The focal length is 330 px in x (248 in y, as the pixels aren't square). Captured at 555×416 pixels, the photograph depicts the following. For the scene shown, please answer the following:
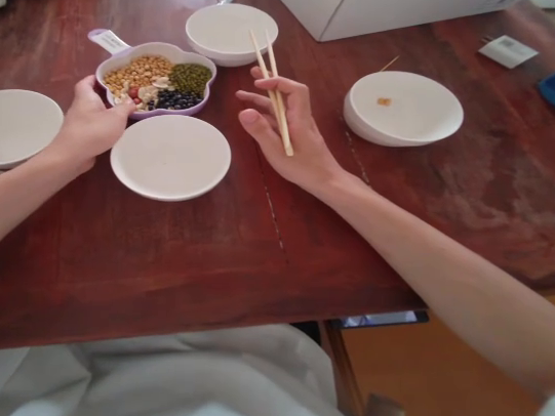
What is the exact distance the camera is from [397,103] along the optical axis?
370 mm

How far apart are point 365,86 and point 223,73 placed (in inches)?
6.99

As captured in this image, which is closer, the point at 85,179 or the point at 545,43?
the point at 85,179

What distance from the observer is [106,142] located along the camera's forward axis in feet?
0.86

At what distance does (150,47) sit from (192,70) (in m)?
0.08

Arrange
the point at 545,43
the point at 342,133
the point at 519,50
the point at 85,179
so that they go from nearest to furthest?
1. the point at 85,179
2. the point at 342,133
3. the point at 519,50
4. the point at 545,43

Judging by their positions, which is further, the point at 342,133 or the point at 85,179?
the point at 342,133

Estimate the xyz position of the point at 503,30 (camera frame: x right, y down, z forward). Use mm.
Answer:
(347, -366, 538)

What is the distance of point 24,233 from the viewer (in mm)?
299

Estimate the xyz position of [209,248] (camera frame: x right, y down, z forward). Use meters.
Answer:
(-0.070, 0.054, 0.345)

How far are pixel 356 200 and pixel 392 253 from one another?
0.234ft

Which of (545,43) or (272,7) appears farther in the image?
(545,43)

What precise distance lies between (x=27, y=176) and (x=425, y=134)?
1.266 feet

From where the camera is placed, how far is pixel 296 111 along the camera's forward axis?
304mm

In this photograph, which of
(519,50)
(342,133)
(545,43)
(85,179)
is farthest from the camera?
(545,43)

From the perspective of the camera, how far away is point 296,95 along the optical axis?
0.30 metres

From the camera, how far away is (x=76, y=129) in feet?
0.80

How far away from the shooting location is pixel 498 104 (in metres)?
0.48

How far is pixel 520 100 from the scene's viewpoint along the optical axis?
0.49 meters

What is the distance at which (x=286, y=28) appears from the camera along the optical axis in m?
0.45

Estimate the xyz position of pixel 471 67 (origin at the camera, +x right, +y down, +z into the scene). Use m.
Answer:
(0.271, -0.266, 0.497)

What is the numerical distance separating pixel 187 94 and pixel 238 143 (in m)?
0.10

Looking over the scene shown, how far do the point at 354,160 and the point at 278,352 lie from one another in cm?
32.4
